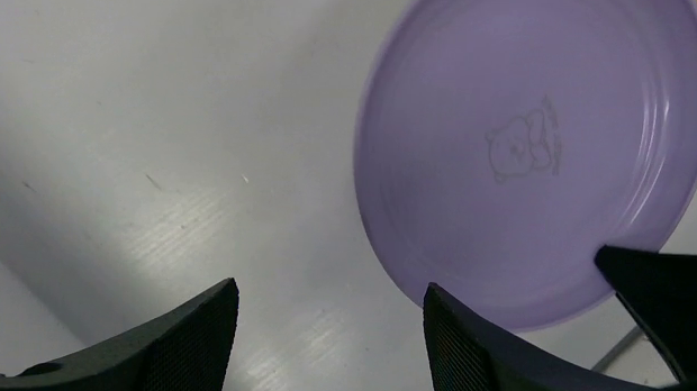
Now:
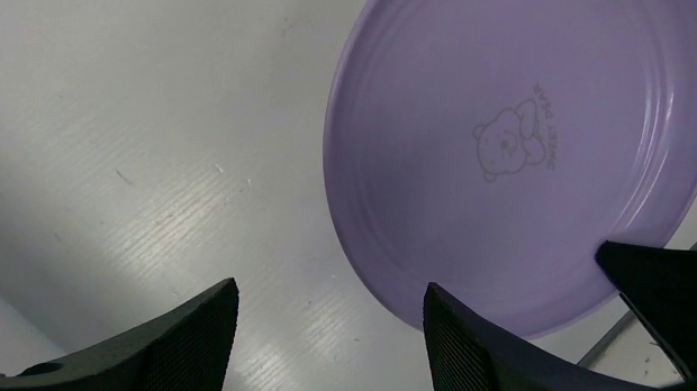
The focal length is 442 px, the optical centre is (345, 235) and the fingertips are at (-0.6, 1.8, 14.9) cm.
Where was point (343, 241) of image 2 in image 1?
[372, 239]
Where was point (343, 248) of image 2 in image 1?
[372, 247]
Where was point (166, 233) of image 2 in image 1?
[191, 236]
